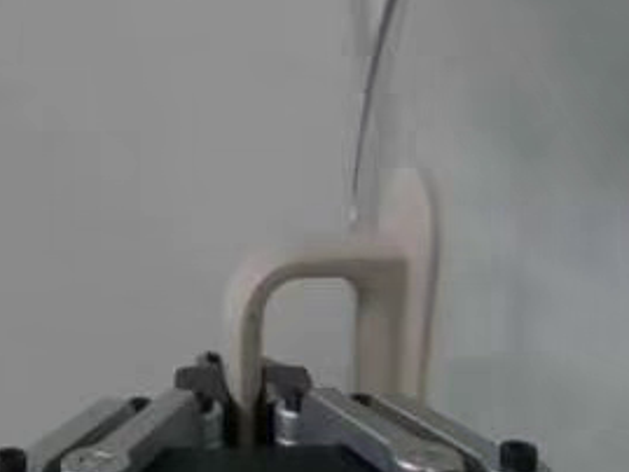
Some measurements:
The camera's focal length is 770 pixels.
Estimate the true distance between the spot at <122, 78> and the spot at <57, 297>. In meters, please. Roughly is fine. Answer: about 0.17 m
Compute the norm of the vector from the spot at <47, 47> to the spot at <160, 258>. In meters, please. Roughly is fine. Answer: about 0.17 m
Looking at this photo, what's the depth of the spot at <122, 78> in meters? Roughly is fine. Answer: about 0.54 m
